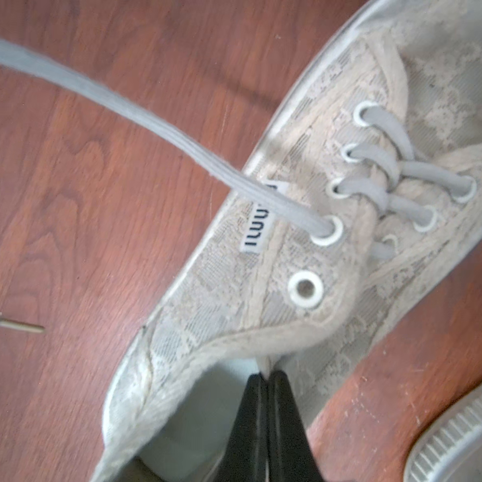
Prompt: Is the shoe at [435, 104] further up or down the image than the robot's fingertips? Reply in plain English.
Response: In the image, the shoe at [435, 104] appears further up.

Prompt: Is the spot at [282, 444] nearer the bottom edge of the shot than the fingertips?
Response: Yes.

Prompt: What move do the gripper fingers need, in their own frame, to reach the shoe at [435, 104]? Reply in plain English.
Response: 0.065 metres right, 0.084 metres up and 0.055 metres forward in the hand's frame.

